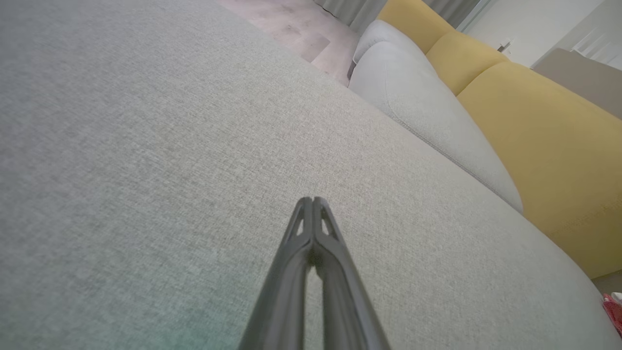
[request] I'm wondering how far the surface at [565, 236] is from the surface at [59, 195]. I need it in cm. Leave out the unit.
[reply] 99.6
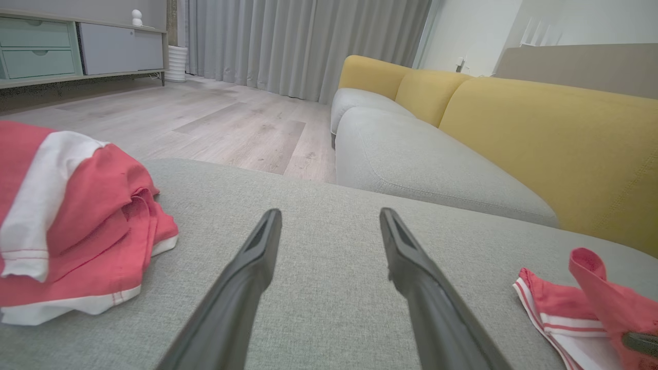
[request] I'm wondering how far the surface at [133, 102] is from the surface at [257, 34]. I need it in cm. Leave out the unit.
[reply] 199.7
